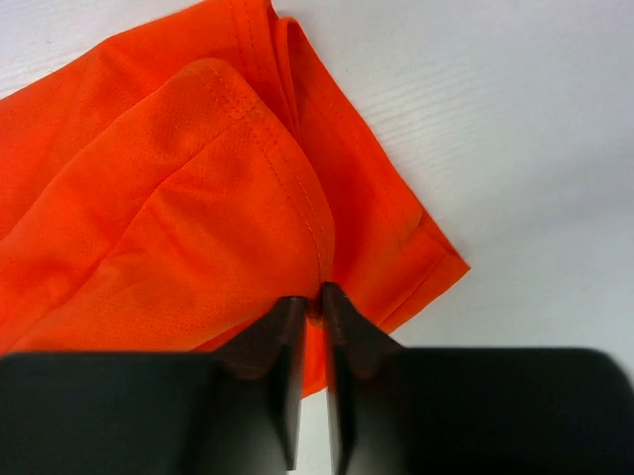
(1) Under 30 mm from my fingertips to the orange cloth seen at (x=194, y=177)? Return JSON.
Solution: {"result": false}
